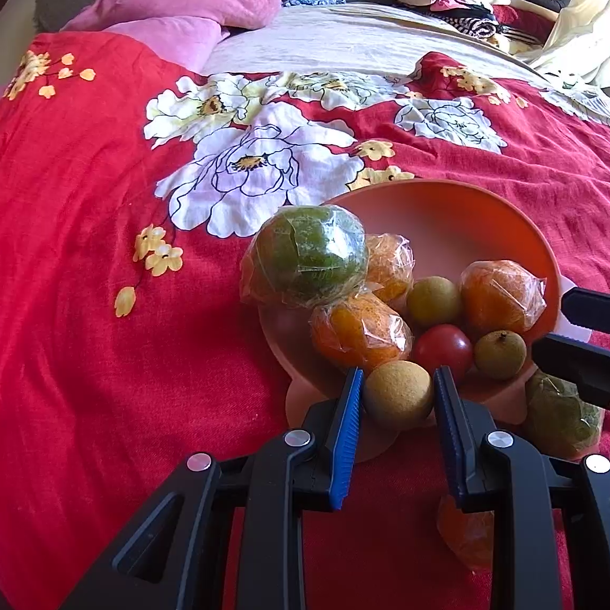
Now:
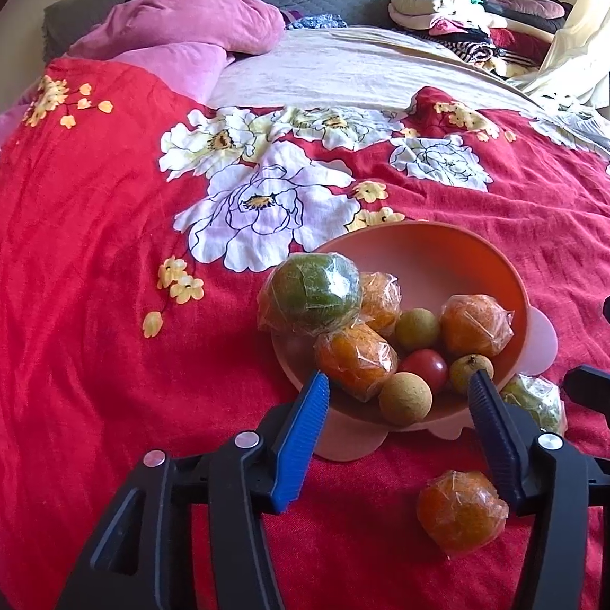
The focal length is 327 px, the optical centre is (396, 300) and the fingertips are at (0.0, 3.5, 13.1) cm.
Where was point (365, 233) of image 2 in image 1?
[370, 192]
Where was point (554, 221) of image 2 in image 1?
[575, 187]
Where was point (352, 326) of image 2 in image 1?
[356, 295]
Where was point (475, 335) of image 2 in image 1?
[504, 308]
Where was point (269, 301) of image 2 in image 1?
[253, 266]
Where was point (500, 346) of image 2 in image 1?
[532, 320]
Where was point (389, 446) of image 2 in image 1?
[403, 445]
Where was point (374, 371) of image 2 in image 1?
[384, 350]
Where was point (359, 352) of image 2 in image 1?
[366, 328]
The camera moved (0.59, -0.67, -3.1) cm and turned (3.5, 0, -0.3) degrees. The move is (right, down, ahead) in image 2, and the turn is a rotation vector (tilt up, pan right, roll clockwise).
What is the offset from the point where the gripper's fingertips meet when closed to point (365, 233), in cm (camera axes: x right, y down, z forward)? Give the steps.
In image 1: (370, 192)
Lens distortion: too large to triangulate
Estimated depth ≈ 21.8 cm
Right of the camera = (x − centre x) × depth ÷ focal length = (365 − 396) × 21.8 ÷ 327 = -2.1 cm
Down from the camera = (y − centre y) × depth ÷ focal length = (233 − 300) × 21.8 ÷ 327 = -4.5 cm
Offset = (right, down, depth) − fingertips = (-2.1, -4.5, 21.8) − (0.0, 3.5, 13.1) = (-2.1, -8.0, 8.7) cm
If I closed now, would that point be between the fingertips? no
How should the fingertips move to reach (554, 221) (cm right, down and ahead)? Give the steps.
In image 1: (575, 187)
Lens distortion: too large to triangulate
Estimated depth ≈ 27.0 cm
Right of the camera ≈ 14.5 cm
Down from the camera ≈ -7.2 cm
Offset = (right, down, depth) − fingertips = (14.5, -7.2, 27.0) − (0.0, 3.5, 13.1) = (14.5, -10.7, 13.9) cm
If I closed now, would that point be between the fingertips? no
